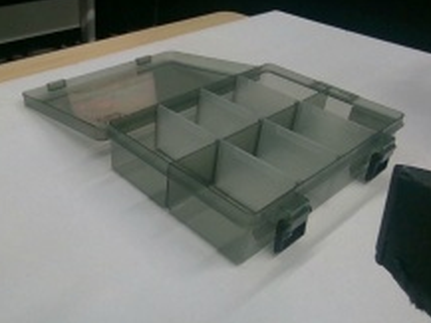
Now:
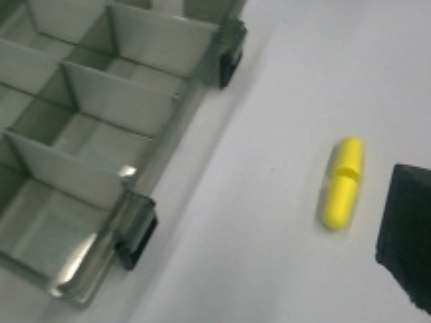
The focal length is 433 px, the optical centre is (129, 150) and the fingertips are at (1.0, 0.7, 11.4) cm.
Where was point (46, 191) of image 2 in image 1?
[219, 196]
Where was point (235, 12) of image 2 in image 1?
[389, 131]
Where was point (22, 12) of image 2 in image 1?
[229, 95]
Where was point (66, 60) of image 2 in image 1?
[265, 118]
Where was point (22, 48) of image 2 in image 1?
[236, 106]
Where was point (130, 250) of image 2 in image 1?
[283, 237]
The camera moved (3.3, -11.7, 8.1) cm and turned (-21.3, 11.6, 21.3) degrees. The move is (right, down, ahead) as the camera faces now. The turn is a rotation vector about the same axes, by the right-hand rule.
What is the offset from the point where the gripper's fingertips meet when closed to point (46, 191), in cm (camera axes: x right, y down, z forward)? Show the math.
Same point in image 1: (219, 196)
Lens distortion: small
With the camera's turn undone = (219, 196) rotated by (21.3, -11.6, -21.3) degrees = (113, 15)
Disparity in y = 15 - 191 = -176 px
Pixels from centre = 15 - 150 = -135 px
Depth = (focal length * move down - pixels from centre * move ahead) / disparity = (433 * (-11.7) - (-135) * 8.1) / (-176) = (-5066.1 - (-1093.5)) / (-176) = -3972.6 / (-176) = 22.6 cm
Right of the camera = (x - centre x) * depth / focal length = (46 - 129) * 22.6 / 433 = -4.3 cm
Down from the camera = (y - centre y) * depth / focal length = (191 - 150) * 22.6 / 433 = 2.1 cm
Offset = (right, down, depth) - fingertips = (-4.3, 2.1, 22.6) - (1.0, 0.7, 11.4) = (-5.3, 1.4, 11.2) cm
Between the fingers? no
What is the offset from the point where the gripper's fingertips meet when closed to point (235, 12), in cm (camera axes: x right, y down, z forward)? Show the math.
Same point in image 1: (389, 131)
Lens distortion: small
With the camera's turn undone = (389, 131) rotated by (21.3, -11.6, -21.3) degrees = (252, -112)
Disparity in y = -112 - 12 = -124 px
Pixels from centre = -112 - 150 = -262 px
Depth = (focal length * move down - pixels from centre * move ahead) / disparity = (433 * (-11.7) - (-262) * 8.1) / (-124) = (-5066.1 - (-2122.2)) / (-124) = -2943.9 / (-124) = 23.7 cm
Right of the camera = (x - centre x) * depth / focal length = (235 - 129) * 23.7 / 433 = 5.8 cm
Down from the camera = (y - centre y) * depth / focal length = (12 - 150) * 23.7 / 433 = -7.6 cm
Offset = (right, down, depth) - fingertips = (5.8, -7.6, 23.7) - (1.0, 0.7, 11.4) = (4.8, -8.3, 12.3) cm
Between the fingers? no
